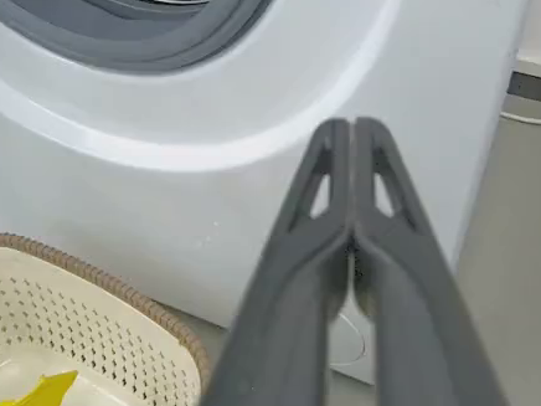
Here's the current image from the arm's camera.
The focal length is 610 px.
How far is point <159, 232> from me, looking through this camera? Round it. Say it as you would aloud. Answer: Twenty-two inches.
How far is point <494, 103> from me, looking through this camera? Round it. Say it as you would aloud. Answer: Thirteen inches.
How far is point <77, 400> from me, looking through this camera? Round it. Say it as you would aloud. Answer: Twenty-five inches.
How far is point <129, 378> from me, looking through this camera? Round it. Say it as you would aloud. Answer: Twenty-four inches.
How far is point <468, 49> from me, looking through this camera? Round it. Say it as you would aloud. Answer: Twelve inches.
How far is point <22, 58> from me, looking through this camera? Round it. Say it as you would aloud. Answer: Twenty inches.
